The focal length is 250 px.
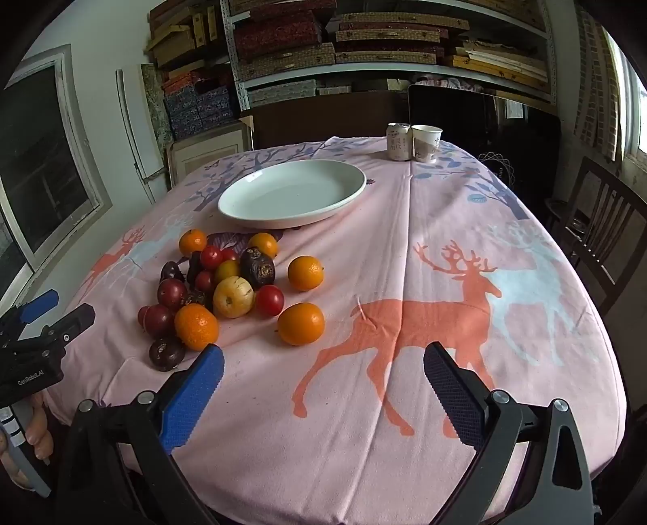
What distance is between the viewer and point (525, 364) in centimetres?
15.6

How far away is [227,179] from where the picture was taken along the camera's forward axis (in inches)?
23.16

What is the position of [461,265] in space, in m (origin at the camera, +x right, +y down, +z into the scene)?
(0.157, -0.011, 0.258)

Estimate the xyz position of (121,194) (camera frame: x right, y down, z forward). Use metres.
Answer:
(-1.204, -0.476, 1.043)

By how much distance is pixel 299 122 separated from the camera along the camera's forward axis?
3.868ft

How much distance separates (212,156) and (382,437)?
5.200 ft

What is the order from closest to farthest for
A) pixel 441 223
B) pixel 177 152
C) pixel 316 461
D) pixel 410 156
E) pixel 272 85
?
pixel 316 461 → pixel 441 223 → pixel 410 156 → pixel 272 85 → pixel 177 152

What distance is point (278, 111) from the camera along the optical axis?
1156mm

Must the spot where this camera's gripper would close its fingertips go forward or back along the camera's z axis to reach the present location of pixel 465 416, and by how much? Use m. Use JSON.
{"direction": "back", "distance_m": 0.064}

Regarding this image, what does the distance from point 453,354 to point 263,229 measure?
30.7cm

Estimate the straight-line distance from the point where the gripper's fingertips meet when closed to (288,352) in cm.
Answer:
8.9

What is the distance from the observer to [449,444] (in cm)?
12.6

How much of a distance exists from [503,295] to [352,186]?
0.295 meters

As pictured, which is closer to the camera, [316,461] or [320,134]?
[316,461]

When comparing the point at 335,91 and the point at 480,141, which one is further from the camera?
the point at 335,91

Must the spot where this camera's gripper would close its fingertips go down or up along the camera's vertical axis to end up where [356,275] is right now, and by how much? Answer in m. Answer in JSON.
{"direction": "up", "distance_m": 0.036}

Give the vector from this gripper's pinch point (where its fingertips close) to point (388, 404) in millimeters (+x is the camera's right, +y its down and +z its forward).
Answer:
(44, 57, 29)

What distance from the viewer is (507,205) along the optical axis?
1.078ft

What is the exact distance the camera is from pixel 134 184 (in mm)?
1122

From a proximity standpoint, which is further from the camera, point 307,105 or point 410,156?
point 307,105

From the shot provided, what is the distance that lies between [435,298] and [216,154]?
149.3 centimetres

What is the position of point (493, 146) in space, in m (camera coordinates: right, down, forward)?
(0.891, -0.683, 0.966)

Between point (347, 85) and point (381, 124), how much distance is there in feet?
1.084

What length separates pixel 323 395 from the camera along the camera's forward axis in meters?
0.171

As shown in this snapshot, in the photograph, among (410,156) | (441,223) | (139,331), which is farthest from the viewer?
(410,156)

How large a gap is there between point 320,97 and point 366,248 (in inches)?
47.43

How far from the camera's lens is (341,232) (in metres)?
0.335
